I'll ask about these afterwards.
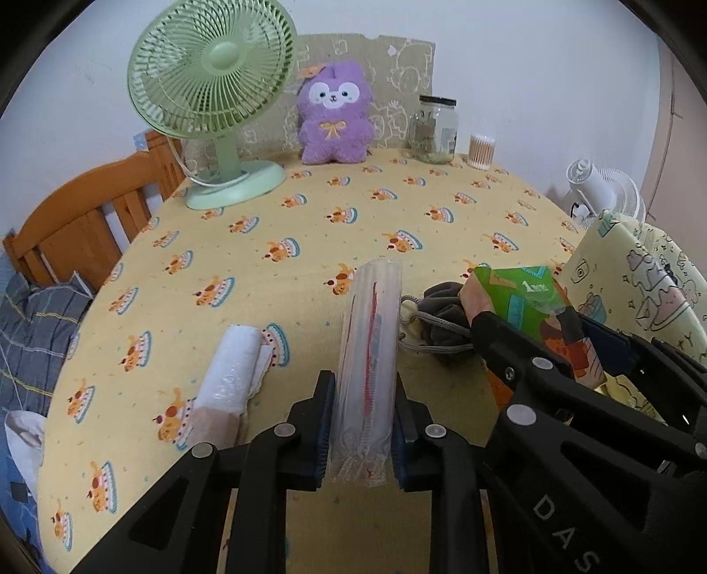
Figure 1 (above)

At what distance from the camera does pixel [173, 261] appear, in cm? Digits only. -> 24.5
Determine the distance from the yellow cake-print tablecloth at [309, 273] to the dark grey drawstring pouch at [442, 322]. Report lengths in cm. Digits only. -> 12.2
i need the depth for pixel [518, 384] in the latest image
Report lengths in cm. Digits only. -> 6.6
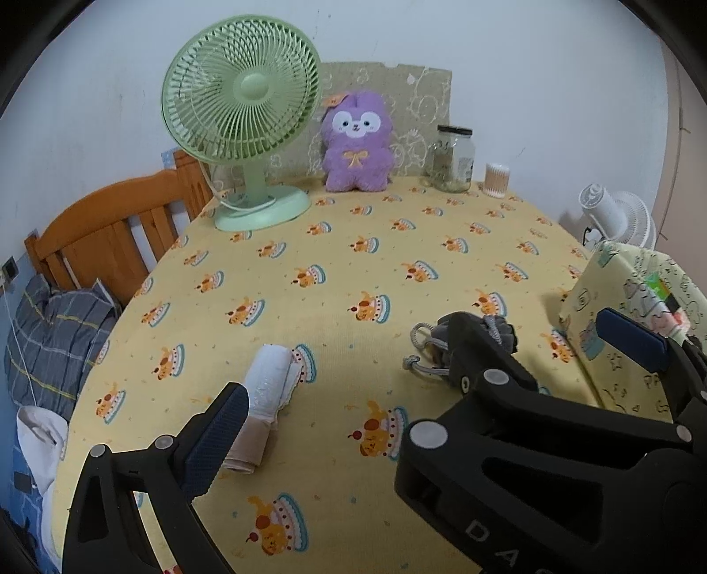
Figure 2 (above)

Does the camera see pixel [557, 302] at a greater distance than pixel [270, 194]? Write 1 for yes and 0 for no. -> 0
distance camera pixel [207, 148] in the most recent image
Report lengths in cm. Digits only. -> 25.1
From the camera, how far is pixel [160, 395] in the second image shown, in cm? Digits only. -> 16.9
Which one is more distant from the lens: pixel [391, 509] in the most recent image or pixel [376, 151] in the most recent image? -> pixel [376, 151] in the most recent image
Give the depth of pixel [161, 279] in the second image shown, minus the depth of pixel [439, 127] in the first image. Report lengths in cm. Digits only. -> -11.7
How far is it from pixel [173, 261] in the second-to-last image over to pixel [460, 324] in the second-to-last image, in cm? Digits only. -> 28.3
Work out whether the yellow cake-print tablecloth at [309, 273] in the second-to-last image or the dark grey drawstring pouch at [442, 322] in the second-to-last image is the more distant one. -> yellow cake-print tablecloth
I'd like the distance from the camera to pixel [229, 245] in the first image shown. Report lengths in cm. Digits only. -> 26.0
